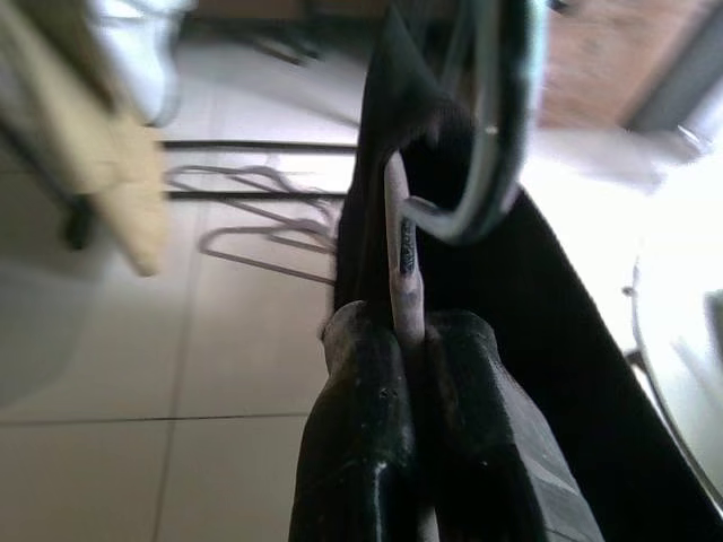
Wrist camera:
Q: How far is the point at (713, 405) from me, looking through this camera?
A. 29.4 inches
B. 16.4 inches
A: B.
Q: The point at (181, 388) — depth?
A. 11.3 inches
B. 31.3 inches
C. 22.3 inches
D. 15.9 inches
A: B.
Q: Tell me the distance from the viewpoint to the point at (714, 101).
A. 41.2 inches
B. 187.3 inches
C. 87.8 inches
A: A.
Q: I need the actual distance from the point at (181, 388) to the point at (713, 405), not the on-screen one.
A. 12.6 inches
B. 29.6 inches
C. 19.3 inches
D. 8.2 inches
A: B.
